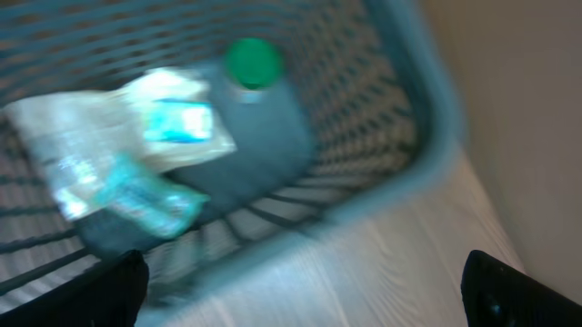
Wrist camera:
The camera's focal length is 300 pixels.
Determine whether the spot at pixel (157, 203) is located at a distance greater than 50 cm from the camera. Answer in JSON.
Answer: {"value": false}
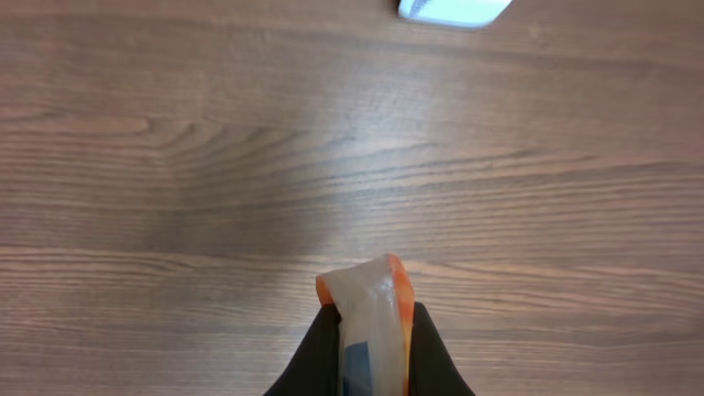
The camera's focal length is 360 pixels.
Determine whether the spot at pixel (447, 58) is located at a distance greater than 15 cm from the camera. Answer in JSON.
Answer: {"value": true}
